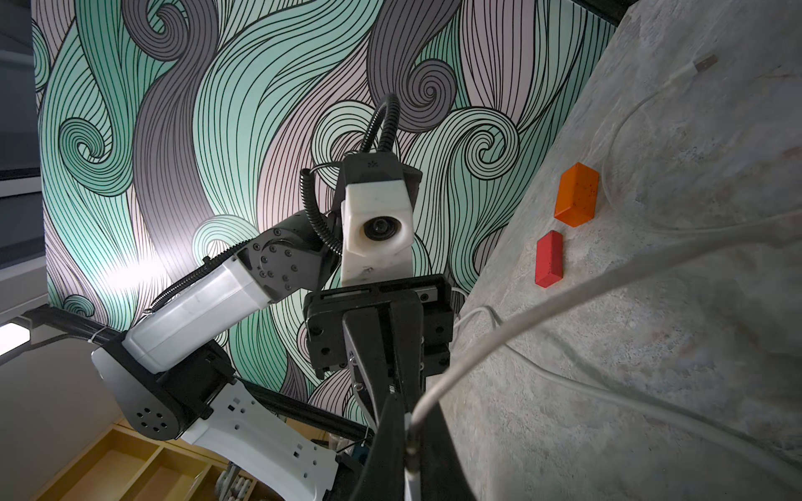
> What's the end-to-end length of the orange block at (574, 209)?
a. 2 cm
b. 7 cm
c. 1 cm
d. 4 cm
b
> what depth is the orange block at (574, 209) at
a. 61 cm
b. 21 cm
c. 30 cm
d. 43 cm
c
